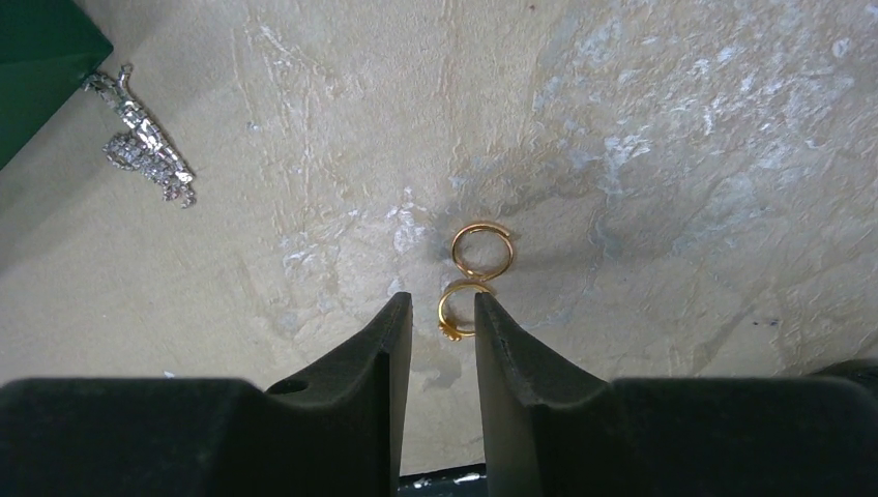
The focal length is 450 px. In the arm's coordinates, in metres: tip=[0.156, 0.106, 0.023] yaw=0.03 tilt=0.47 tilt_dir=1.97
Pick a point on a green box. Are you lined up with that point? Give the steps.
Green box: at (56, 47)
Where the gripper would land: (451, 276)
Gap right in the image ≈ -0.112 m
Gap up in the image ≈ 0.077 m
Image right, in the arm's axes = (cos(yaw), sin(yaw)) = (cos(0.03), sin(0.03)) = (1.000, 0.030)
Image up, in the arm's axes = (-sin(yaw), cos(yaw)) = (-0.030, 1.000)
Move = gap right · image right + gap up · image up = -0.112 · (1.000, 0.030) + 0.077 · (-0.030, 1.000) = (-0.114, 0.074) m
Goal = tip + move = (0.156, 0.106) + (-0.114, 0.074) = (0.042, 0.180) m
Length of the move = √((-0.114)² + 0.074²) = 0.136 m
Lined up (within 0.02 m)? 0.136 ≥ 0.02, so no
